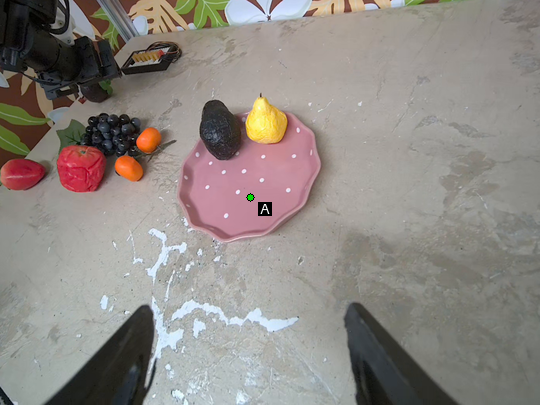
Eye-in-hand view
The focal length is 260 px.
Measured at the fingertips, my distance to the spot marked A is 9.6in.
